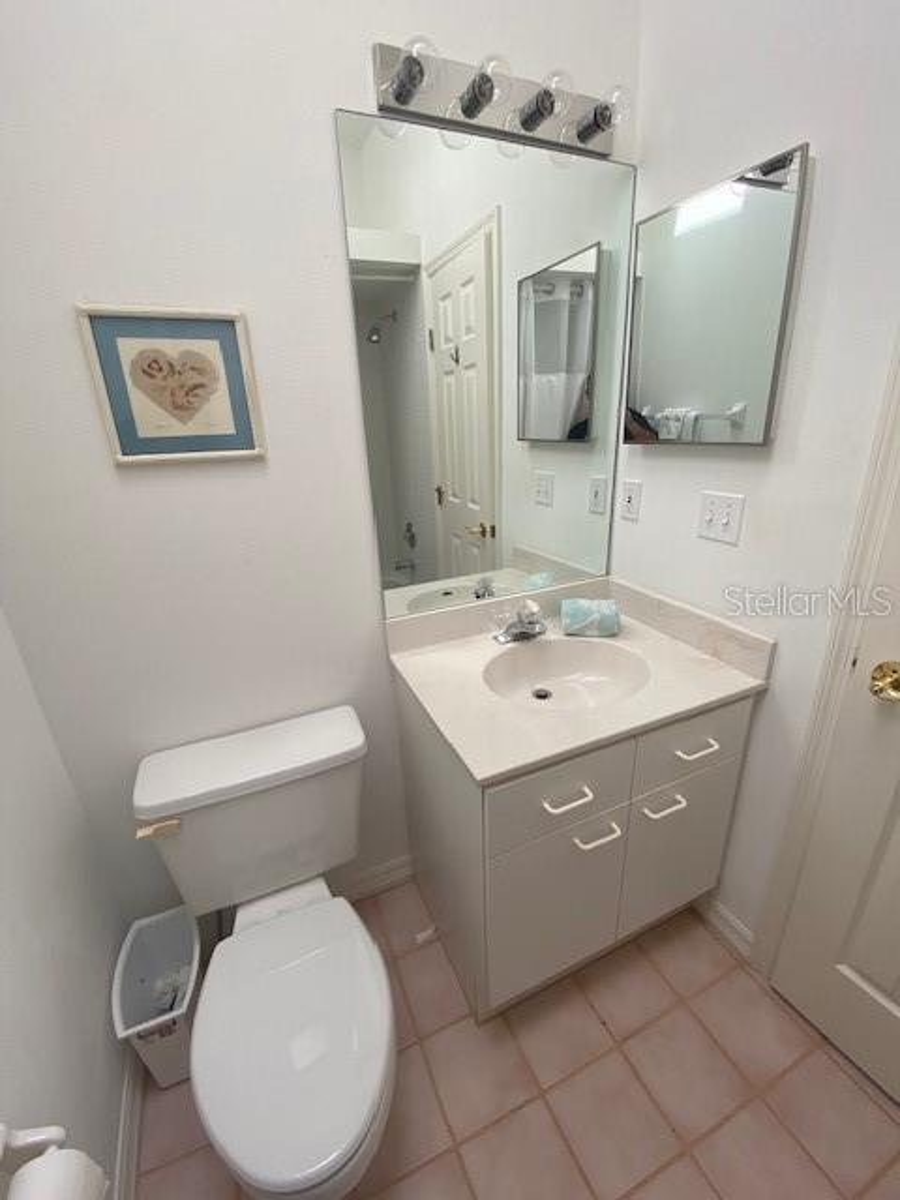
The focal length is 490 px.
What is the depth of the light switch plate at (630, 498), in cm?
143.2
